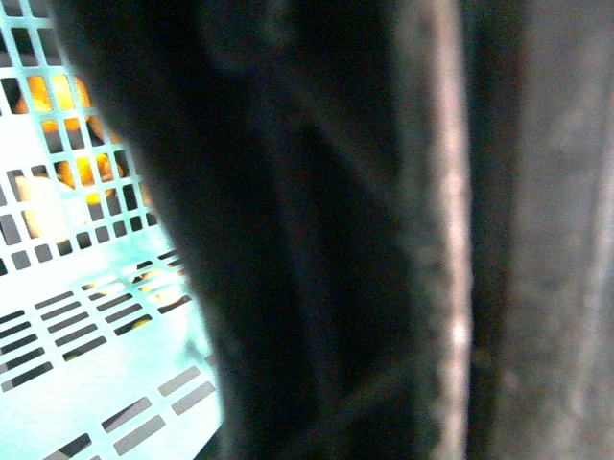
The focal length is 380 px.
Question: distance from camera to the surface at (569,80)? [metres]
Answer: 0.060

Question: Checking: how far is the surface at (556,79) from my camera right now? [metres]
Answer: 0.059

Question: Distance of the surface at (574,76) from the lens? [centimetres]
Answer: 5.9

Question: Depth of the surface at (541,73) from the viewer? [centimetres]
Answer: 5.9

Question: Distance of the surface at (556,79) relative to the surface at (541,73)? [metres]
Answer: 0.003

